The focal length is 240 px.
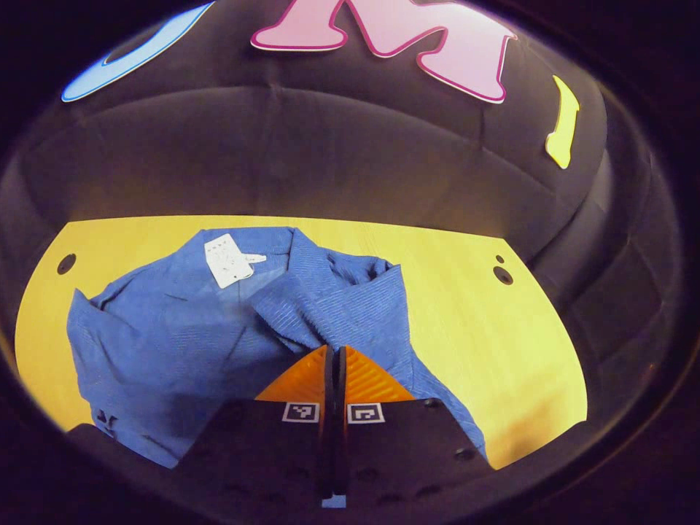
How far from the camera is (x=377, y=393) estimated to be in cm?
8.8

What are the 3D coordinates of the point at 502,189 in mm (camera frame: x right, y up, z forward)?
(300, 163, 364)

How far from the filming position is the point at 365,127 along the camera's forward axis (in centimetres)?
25.4

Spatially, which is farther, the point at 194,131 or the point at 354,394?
the point at 194,131

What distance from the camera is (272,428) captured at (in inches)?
2.23

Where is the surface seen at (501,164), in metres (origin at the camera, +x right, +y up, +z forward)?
(0.275, 0.201, 0.320)

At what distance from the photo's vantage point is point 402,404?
0.07m

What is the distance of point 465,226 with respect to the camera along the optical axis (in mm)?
451

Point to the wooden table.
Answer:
(517, 343)

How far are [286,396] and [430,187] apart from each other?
1.244 ft

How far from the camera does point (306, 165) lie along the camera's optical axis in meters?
0.29

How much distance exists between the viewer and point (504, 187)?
361 millimetres

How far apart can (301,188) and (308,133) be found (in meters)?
0.10

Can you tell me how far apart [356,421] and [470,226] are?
1.616 feet

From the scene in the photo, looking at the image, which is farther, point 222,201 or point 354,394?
point 222,201

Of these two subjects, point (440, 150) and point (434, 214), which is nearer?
point (440, 150)

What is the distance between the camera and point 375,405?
0.07m

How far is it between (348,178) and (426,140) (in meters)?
0.13
